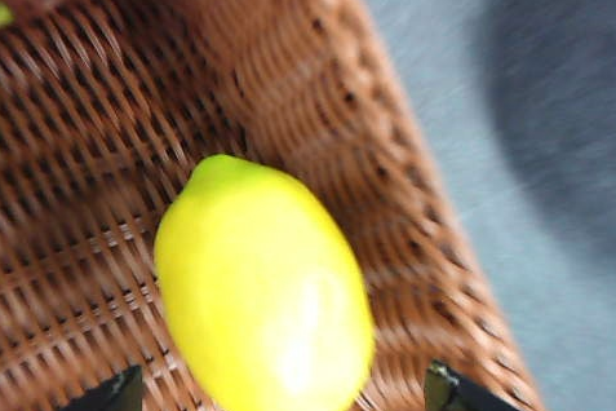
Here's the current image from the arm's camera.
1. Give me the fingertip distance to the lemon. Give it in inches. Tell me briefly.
Roughly 1.0 inches.
